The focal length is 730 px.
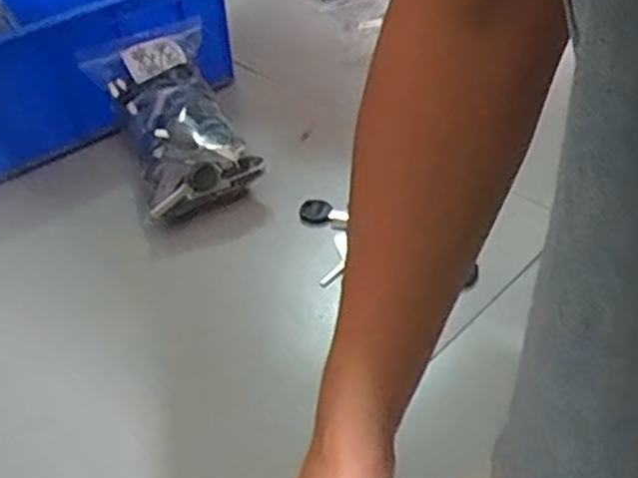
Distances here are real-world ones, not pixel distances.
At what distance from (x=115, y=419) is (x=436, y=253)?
42.7 cm

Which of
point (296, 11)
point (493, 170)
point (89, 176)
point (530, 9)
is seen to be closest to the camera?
point (530, 9)

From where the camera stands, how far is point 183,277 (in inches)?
25.75

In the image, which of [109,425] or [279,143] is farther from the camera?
[279,143]

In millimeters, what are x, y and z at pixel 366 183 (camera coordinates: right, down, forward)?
(21, -25, 323)

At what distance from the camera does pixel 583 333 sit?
22.3 cm

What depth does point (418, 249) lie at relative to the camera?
328 millimetres

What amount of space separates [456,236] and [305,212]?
345 millimetres

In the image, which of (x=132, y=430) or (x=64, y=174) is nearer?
(x=132, y=430)

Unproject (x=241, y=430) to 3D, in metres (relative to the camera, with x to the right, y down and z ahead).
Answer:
(-0.073, 0.180, 0.680)

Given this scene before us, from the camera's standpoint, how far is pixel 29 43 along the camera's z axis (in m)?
0.671

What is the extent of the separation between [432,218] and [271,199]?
0.365 m

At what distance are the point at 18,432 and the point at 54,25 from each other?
0.370 m

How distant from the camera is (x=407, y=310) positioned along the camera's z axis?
0.336 meters

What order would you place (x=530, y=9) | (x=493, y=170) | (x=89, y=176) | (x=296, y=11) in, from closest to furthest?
(x=530, y=9), (x=493, y=170), (x=89, y=176), (x=296, y=11)

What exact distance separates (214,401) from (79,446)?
0.407 feet

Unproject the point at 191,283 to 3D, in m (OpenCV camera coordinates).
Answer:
(-0.116, 0.041, 0.656)

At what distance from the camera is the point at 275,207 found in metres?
0.670

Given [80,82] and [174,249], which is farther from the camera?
[80,82]

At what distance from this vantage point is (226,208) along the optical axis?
0.663 metres

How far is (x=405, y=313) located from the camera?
33.6 cm

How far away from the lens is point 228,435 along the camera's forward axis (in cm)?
67.6

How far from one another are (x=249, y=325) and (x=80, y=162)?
25.4cm
